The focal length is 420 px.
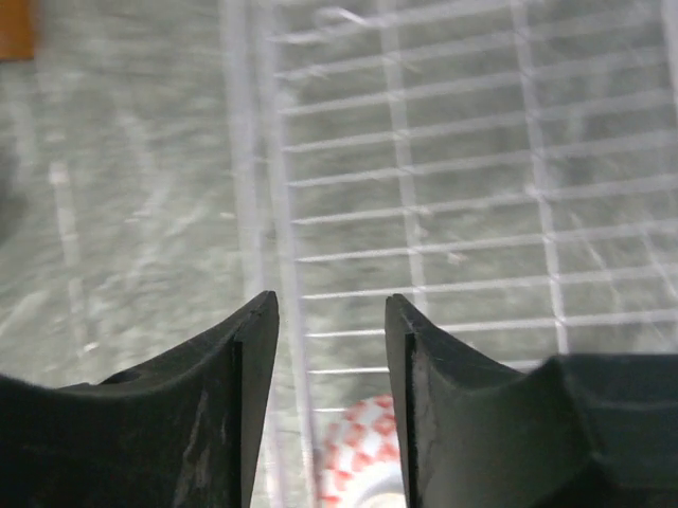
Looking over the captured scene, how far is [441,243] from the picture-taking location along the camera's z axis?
316 mm

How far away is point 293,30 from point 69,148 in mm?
237

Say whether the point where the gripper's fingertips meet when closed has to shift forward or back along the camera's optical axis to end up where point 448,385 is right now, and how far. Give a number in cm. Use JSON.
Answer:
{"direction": "back", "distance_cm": 8.0}

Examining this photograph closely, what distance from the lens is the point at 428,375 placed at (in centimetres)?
8.4

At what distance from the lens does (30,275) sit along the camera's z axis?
391mm

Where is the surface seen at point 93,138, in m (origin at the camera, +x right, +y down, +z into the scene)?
(-0.234, -0.104, 0.380)

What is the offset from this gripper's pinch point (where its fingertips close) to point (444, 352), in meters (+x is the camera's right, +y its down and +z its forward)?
(0.024, 0.005, -0.059)

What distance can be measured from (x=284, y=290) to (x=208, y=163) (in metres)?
0.128

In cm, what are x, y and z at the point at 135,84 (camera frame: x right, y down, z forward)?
(-19.2, -15.1, 37.3)

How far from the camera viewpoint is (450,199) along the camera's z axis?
31.6cm

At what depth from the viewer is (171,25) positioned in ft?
1.204

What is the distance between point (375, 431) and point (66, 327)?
1.016 feet

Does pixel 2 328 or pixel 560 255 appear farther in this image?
pixel 2 328

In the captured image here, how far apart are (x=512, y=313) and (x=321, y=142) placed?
198 mm

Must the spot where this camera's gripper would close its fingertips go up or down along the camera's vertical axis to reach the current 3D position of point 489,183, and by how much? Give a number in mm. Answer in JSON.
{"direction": "up", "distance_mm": 67}

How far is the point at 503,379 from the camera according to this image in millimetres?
72

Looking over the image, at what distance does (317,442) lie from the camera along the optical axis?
0.325m

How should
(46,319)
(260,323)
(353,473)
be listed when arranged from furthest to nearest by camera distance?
(46,319)
(353,473)
(260,323)

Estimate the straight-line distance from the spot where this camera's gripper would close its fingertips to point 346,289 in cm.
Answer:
18.1

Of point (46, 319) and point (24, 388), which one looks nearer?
point (24, 388)

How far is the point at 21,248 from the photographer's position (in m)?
0.393

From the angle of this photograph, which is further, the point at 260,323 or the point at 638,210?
the point at 638,210

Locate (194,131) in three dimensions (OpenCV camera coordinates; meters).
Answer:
(-0.132, -0.104, 0.360)

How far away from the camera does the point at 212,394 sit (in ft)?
0.237

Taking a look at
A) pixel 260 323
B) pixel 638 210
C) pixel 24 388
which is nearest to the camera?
pixel 24 388

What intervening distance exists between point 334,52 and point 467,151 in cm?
13.5

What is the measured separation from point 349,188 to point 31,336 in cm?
33.2
